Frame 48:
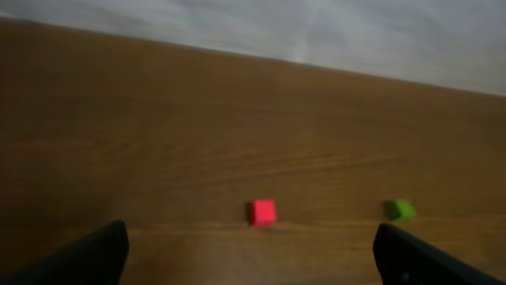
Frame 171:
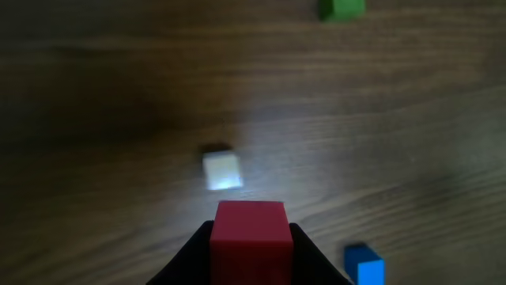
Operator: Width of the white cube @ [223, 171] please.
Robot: Best guess: 28 millimetres.
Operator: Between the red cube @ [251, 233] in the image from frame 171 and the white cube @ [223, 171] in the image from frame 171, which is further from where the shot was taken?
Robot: My answer is the white cube.
